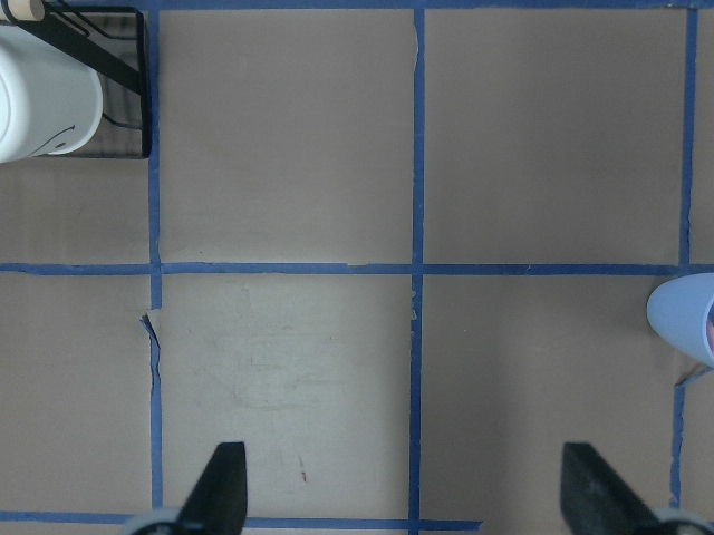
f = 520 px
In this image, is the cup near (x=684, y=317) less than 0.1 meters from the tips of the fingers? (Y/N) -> N
